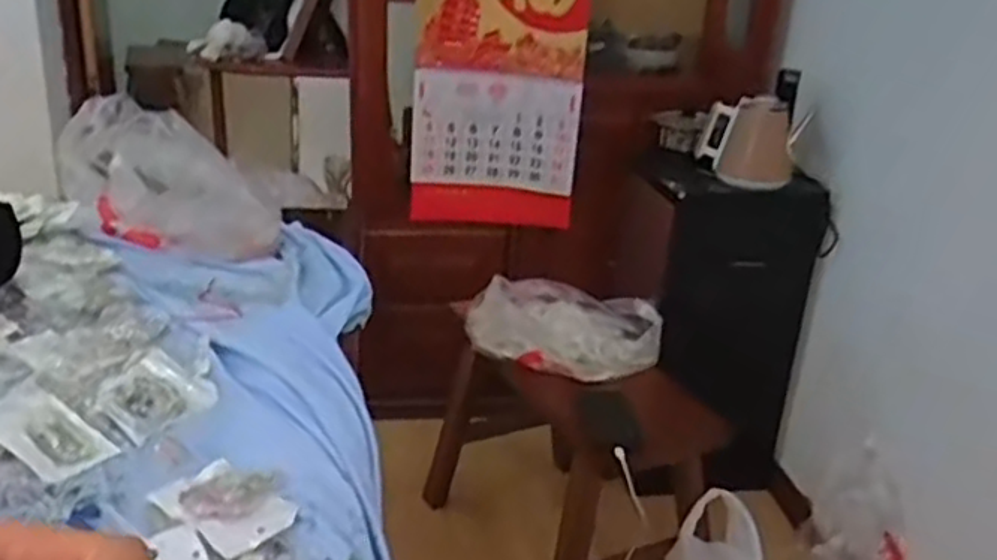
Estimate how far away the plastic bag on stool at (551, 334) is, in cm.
154.0
